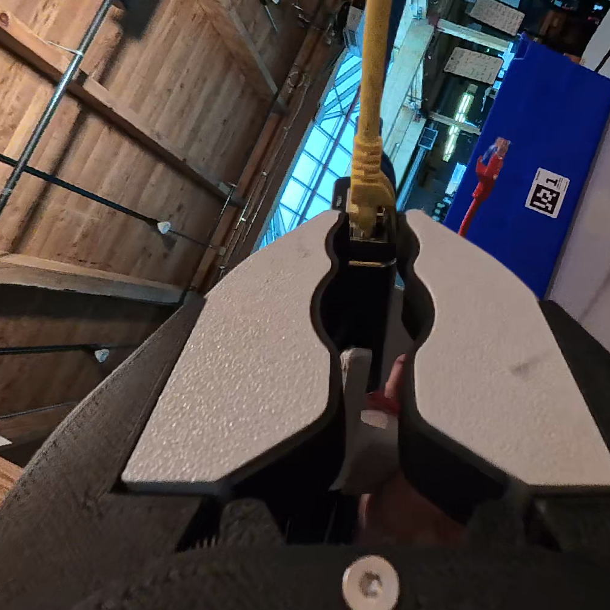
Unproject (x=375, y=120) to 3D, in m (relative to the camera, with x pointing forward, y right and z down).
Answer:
(0.112, 0.018, -0.045)

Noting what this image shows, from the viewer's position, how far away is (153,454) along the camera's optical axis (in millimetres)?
73

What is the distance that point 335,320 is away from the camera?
15.0 cm

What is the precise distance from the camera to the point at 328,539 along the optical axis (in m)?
0.218

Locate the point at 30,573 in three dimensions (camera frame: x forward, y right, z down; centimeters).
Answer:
(6.4, -3.0, 2.9)

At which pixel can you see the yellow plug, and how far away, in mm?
(366,188), 124 mm

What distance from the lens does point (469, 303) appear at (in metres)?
0.091

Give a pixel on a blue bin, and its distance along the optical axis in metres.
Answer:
(533, 156), 0.402 metres

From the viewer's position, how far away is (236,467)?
0.230 feet

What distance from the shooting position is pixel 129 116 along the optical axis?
353.2cm

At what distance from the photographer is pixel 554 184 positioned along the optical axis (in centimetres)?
40.0

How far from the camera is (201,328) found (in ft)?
0.304

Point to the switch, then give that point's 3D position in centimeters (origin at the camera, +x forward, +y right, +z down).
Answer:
(359,295), at (14.4, 1.8, -0.4)
